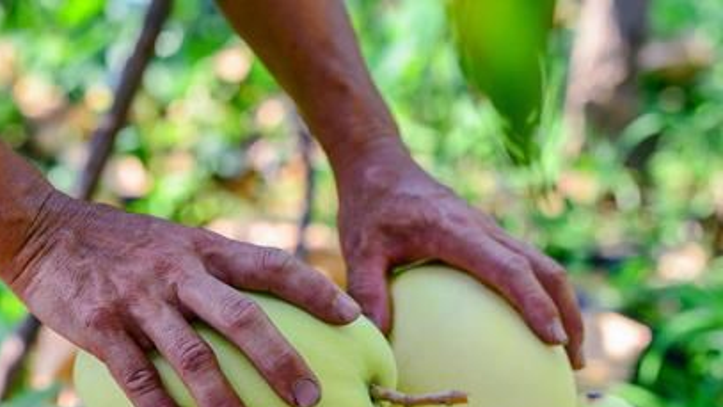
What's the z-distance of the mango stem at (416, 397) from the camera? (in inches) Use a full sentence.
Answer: From where the picture was taken, the mango stem at (416, 397) is about 40.6 inches away.
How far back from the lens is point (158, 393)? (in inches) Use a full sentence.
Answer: Along the camera's viewing axis, point (158, 393) is 38.9 inches out.
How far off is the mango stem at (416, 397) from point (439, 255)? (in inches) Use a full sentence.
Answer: The Euclidean distance from point (439, 255) to the mango stem at (416, 397) measures 6.5 inches.
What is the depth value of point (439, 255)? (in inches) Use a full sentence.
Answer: Point (439, 255) sits 46.0 inches from the camera.
